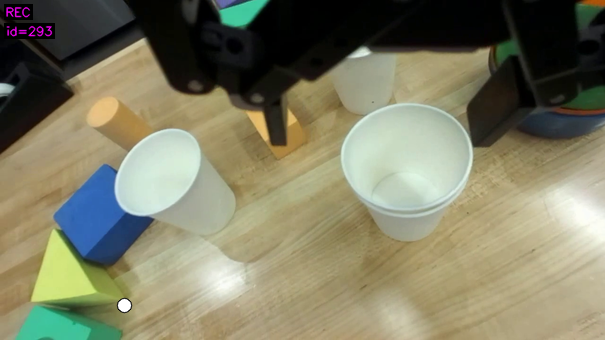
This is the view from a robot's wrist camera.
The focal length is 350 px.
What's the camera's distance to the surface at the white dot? It's about 32.4 centimetres away.
